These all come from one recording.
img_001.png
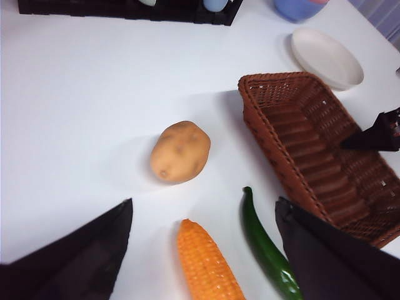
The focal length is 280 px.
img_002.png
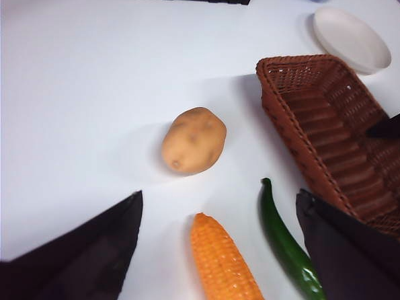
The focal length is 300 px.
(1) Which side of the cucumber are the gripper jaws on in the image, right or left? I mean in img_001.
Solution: left
